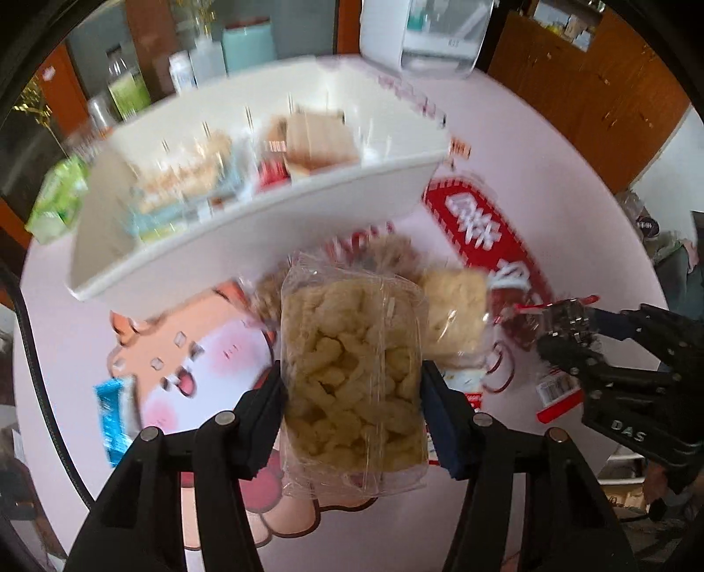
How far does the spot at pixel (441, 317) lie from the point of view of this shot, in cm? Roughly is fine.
approximately 18 cm
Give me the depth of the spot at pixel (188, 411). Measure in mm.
approximately 169 mm
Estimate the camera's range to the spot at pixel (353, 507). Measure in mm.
approximately 153 mm
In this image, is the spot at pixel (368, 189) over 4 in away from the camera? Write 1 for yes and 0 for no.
1
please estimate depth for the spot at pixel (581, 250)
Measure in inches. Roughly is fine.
approximately 10 in
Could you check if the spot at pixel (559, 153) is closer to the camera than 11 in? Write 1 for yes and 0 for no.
0
